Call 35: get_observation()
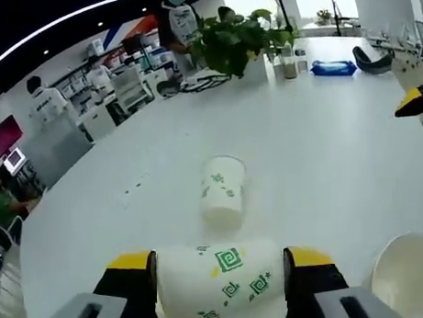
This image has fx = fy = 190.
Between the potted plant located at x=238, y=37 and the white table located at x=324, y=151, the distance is 46 cm.
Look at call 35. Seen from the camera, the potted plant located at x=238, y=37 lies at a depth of 54 cm.
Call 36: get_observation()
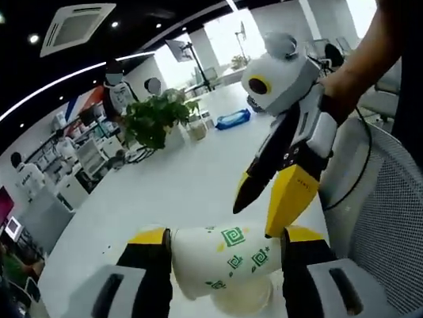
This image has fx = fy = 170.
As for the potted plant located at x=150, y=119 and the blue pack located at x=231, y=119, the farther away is the blue pack.
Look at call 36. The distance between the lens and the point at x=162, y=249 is 8 cm.
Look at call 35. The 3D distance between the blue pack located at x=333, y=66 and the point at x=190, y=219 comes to 69 cm.
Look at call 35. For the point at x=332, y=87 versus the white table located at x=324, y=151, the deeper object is the point at x=332, y=87.
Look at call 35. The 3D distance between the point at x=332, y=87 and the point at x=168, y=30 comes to 137 cm.
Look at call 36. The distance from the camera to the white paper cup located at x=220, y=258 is 10 cm.
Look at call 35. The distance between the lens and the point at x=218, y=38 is 54 cm.
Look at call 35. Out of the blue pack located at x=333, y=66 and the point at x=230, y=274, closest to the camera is the point at x=230, y=274.
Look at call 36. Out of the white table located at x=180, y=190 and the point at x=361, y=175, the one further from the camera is the white table located at x=180, y=190.
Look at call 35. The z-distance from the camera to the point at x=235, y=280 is 10 cm.
